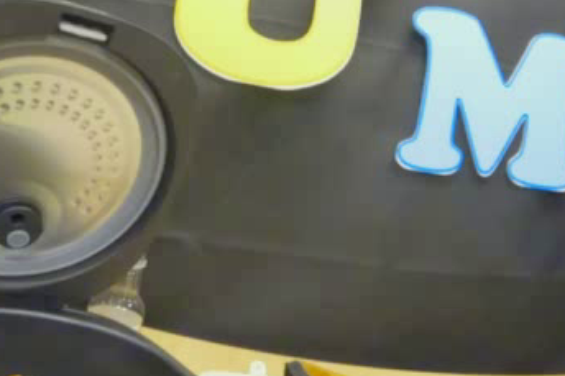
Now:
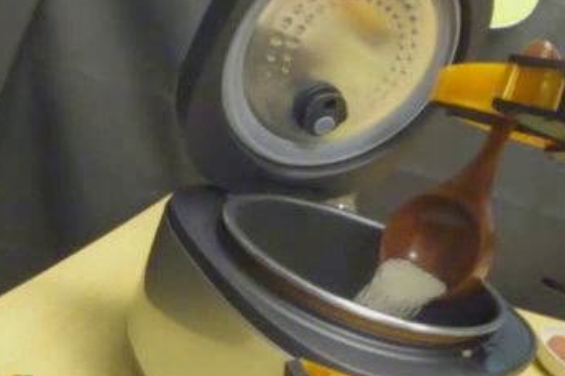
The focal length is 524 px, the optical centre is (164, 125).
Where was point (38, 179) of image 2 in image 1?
out of view
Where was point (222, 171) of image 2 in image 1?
out of view
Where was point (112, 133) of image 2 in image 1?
out of view
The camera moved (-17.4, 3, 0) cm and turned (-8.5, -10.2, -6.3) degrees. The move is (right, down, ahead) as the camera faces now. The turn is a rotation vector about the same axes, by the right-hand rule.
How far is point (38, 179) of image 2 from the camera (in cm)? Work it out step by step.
In image 1: out of view, so can't triangulate
Estimated depth ~ 95.0 cm
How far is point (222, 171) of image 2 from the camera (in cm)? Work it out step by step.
In image 1: out of view, so can't triangulate
Estimated depth ~ 40.7 cm
